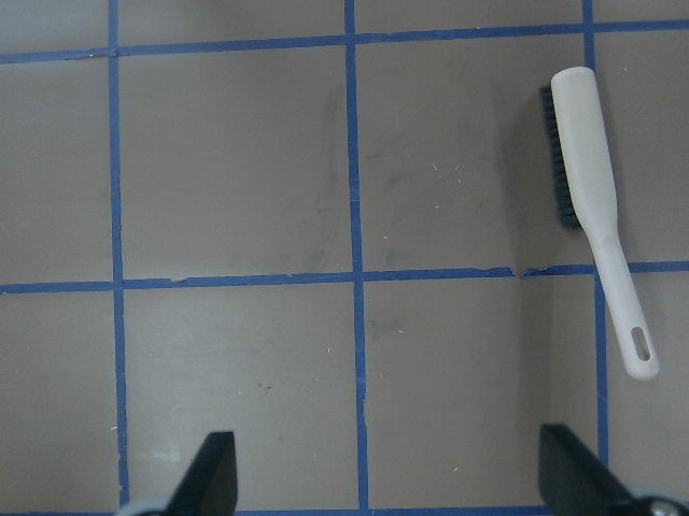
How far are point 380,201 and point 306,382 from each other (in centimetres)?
19.5

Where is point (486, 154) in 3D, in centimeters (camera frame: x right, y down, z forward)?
(13.8, -10.4, 49.3)

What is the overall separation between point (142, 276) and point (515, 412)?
1.299 ft

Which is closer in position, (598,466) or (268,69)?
(598,466)

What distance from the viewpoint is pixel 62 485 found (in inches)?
20.07

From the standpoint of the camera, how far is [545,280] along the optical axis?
49.1cm

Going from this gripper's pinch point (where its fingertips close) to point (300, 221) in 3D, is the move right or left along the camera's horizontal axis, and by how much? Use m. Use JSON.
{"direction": "left", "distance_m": 0.057}

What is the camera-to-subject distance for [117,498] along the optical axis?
1.665 ft

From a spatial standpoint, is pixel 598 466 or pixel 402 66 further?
pixel 402 66

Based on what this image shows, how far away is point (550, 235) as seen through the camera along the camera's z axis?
19.31 inches

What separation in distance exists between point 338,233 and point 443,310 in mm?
128

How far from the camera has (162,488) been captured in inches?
19.91

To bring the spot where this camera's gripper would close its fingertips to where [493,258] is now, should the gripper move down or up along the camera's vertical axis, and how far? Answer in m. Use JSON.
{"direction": "up", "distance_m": 0.059}

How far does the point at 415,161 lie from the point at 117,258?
31.5 centimetres

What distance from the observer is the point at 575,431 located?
0.490 metres

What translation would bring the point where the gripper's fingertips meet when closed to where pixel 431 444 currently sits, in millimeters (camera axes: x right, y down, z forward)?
(72, 125, 335)

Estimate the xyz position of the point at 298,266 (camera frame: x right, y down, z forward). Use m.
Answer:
(-0.047, 0.006, 0.500)

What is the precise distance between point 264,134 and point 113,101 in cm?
15.8

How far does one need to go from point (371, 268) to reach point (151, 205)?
232 millimetres

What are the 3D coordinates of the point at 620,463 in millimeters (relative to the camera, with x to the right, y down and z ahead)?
(270, 201, 488)

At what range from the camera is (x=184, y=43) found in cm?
50.3

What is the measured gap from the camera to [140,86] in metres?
0.505

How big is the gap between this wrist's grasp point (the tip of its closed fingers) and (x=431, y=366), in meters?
0.346

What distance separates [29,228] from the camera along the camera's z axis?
51.0 centimetres
